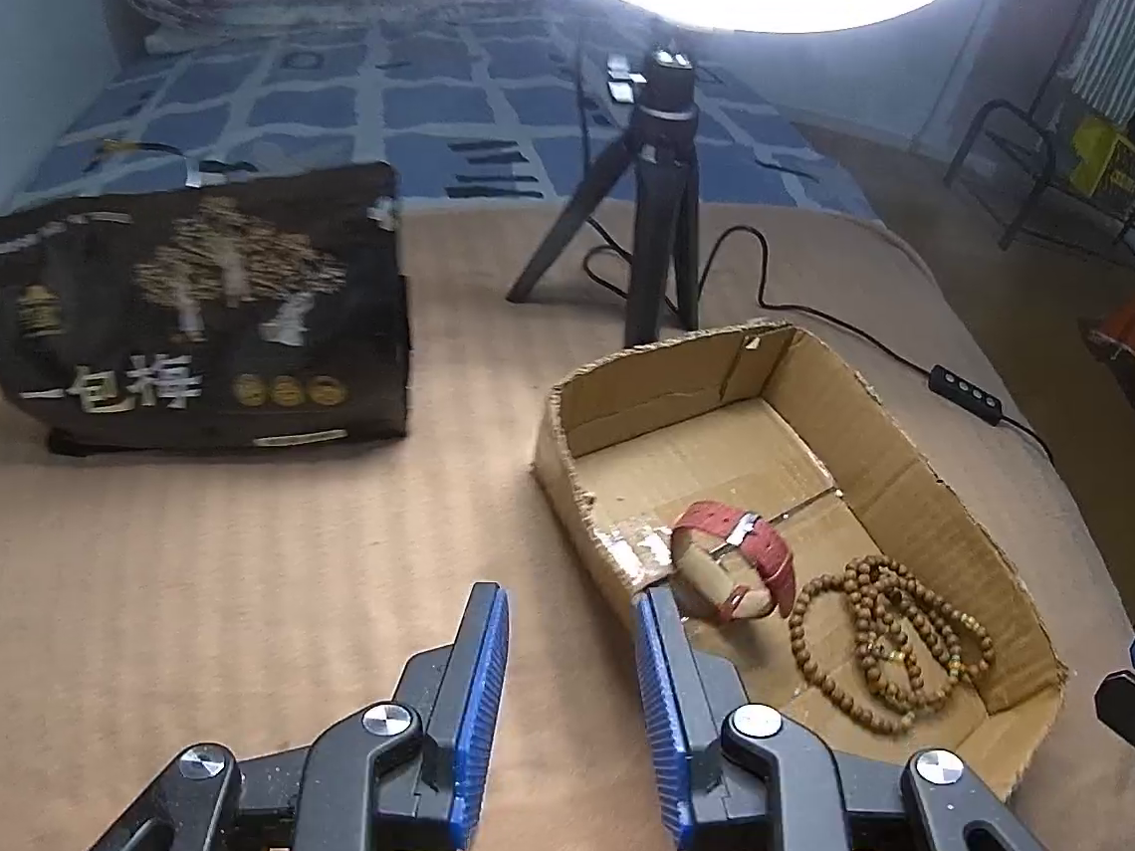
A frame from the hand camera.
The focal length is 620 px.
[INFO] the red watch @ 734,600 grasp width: 4.8 cm
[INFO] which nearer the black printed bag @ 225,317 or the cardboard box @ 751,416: the black printed bag
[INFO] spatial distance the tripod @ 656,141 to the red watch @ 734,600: 20.3 cm
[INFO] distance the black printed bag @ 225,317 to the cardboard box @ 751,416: 28.5 cm
